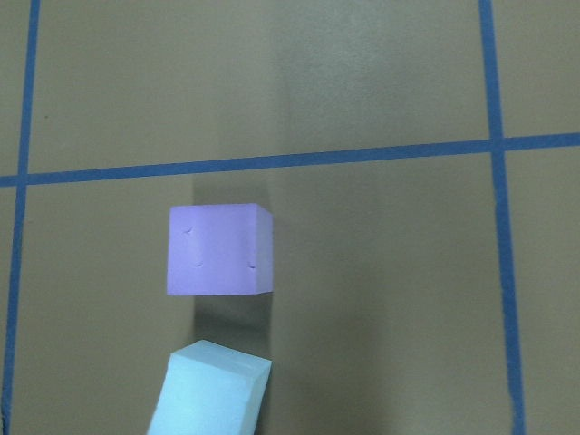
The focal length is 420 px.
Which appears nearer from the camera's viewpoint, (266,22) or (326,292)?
(326,292)

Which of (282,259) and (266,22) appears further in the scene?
(266,22)

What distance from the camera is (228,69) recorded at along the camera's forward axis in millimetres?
358

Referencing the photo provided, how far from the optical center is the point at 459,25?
1.094ft

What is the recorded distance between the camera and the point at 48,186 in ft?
1.213

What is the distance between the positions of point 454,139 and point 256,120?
15.8cm

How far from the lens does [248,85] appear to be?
0.353m

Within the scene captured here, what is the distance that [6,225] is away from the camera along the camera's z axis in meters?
0.371

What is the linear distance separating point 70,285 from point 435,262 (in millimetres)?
300

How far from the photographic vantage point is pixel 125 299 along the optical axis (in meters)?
0.346

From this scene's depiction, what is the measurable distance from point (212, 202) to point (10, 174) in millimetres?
193

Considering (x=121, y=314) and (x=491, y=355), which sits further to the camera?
(x=121, y=314)

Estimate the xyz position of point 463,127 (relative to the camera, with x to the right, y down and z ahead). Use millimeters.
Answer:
(134, -69, 323)

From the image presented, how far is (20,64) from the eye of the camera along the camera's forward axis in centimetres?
39.0

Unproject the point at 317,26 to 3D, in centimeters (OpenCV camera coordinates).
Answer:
(2.3, -15.9, 35.1)

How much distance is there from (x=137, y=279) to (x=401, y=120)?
0.250 m

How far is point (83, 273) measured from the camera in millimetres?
354

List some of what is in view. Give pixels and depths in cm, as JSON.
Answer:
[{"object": "purple block", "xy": [219, 249], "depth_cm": 27.7}, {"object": "blue block", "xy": [210, 390], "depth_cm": 26.5}]
